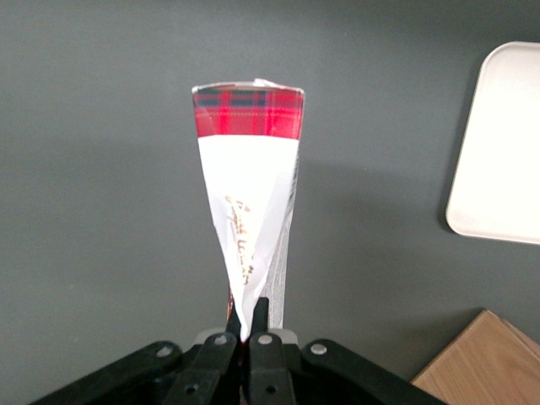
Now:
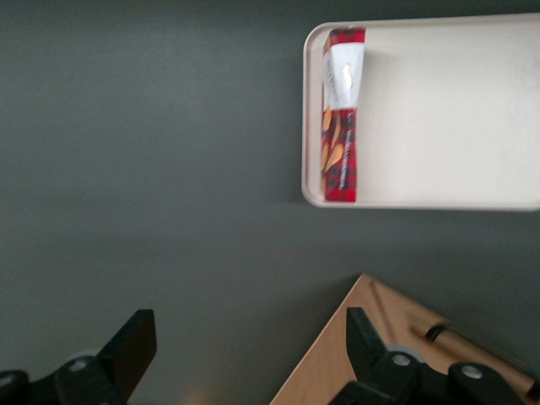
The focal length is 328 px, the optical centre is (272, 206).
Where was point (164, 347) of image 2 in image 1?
hidden
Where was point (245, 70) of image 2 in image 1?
[408, 81]
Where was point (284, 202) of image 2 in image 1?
[421, 226]
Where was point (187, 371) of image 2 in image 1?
hidden
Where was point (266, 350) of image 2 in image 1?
hidden
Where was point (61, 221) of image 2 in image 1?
[162, 220]
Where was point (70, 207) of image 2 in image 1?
[176, 206]
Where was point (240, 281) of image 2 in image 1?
[354, 303]
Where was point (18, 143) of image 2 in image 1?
[130, 131]
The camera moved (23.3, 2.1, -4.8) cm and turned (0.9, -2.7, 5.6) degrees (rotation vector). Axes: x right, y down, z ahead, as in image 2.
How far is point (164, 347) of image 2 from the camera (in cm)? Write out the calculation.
Same point in image 1: hidden, so can't triangulate
Depth by eye ≈ 63.5 cm
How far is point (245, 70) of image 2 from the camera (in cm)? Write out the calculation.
Same point in image 1: (408, 81)
Lens distortion: small
With the camera's turn undone = (408, 81) rotated by (-0.9, 2.7, -5.6) degrees = (413, 71)
Disparity in x = 413 - 245 = 168 px
Pixels from centre = 413 - 272 = 141 px
Depth = (focal length * move right - pixels from centre * move ahead) / disparity = (328 * 23.3 - 141 * (-4.8)) / 168 = (7642.4 - (-676.8)) / 168 = 8319.2 / 168 = 49.5 cm
